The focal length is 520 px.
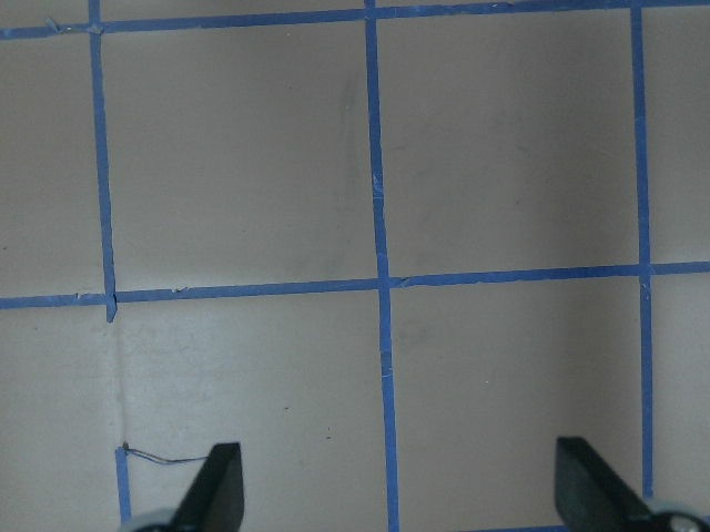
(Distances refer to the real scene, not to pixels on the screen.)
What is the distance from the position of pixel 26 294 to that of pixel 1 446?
0.144 meters

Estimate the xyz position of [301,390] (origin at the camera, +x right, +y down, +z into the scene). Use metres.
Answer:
(-0.051, 0.114, 0.472)

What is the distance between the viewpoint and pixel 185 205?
18.18 inches

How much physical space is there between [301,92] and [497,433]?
1.174 ft

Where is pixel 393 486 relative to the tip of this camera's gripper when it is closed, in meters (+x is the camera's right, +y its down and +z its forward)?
(0.022, 0.146, 0.318)

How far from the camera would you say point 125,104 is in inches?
17.96

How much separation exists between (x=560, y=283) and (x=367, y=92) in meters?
0.245

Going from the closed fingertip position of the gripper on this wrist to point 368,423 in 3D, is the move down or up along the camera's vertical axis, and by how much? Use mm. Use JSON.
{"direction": "down", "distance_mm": 88}

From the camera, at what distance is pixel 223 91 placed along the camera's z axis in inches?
17.98

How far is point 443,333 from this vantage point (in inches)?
18.53

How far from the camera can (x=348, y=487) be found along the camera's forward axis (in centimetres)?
47.7

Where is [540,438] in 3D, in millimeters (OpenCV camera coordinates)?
(170, 160, 477)

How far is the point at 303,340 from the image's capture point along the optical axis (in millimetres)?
470

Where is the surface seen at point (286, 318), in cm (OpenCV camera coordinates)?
(-6.4, 4.8, 46.8)

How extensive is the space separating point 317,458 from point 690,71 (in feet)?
1.598

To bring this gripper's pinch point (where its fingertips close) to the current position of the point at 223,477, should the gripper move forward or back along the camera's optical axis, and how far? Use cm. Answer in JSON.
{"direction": "back", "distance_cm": 3.4}

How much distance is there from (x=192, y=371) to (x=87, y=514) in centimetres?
16.8

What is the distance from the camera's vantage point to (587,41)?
45.8 centimetres

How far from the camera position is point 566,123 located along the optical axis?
462 millimetres

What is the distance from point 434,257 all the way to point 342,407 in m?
0.161

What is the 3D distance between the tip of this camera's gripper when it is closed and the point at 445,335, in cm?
31.8

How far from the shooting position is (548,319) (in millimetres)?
471
